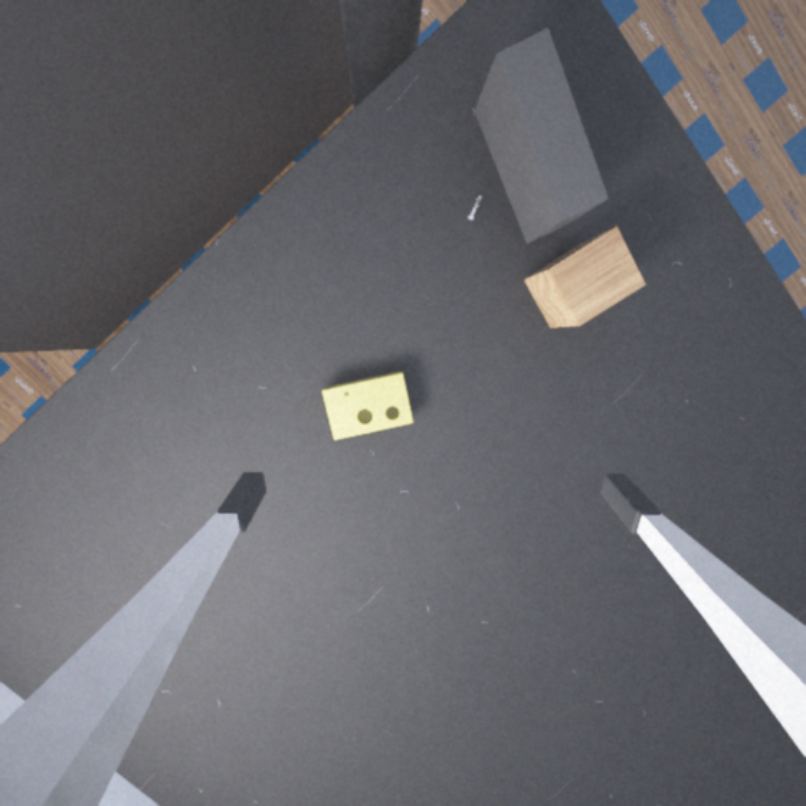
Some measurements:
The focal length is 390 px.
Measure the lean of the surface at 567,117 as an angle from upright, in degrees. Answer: 90
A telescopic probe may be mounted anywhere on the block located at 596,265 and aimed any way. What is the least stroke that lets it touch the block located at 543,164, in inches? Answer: 1
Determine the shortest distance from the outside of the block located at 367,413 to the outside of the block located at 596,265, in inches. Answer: 6
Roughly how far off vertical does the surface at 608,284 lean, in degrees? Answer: 90
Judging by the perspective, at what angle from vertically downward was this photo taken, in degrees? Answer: 10
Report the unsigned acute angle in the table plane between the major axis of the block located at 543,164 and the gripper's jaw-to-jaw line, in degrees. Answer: 64
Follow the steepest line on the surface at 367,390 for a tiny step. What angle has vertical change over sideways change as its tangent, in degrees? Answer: 1
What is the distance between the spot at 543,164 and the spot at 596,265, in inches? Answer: 4
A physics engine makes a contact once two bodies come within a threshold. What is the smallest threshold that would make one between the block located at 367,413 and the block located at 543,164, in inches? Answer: 7
